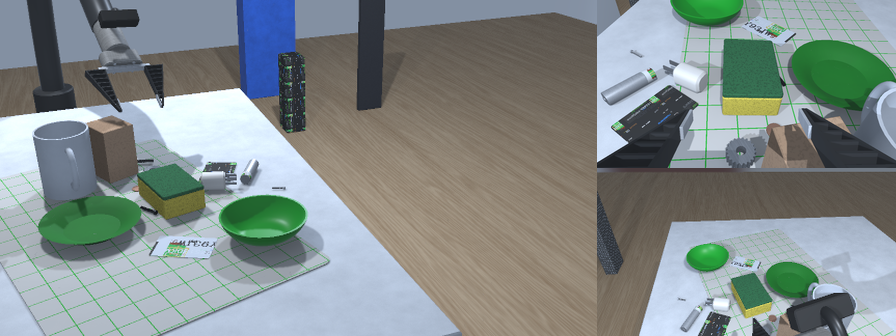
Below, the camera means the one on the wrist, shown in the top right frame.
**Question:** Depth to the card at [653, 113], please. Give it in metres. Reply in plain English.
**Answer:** The range from the camera to the card at [653, 113] is 0.28 metres.

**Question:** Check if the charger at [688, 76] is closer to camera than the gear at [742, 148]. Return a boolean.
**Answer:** false

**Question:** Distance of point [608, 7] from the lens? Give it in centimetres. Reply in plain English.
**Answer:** Point [608, 7] is at a depth of 170 centimetres.

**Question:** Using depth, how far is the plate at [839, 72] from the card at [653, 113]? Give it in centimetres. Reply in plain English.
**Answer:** Measured point to point, the plate at [839, 72] and the card at [653, 113] are 27 centimetres apart.

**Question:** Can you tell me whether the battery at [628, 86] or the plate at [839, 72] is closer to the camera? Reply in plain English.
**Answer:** Of the battery at [628, 86] and the plate at [839, 72], the one in front from the camera's view is the battery.

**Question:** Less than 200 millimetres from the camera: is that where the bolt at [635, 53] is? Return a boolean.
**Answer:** false

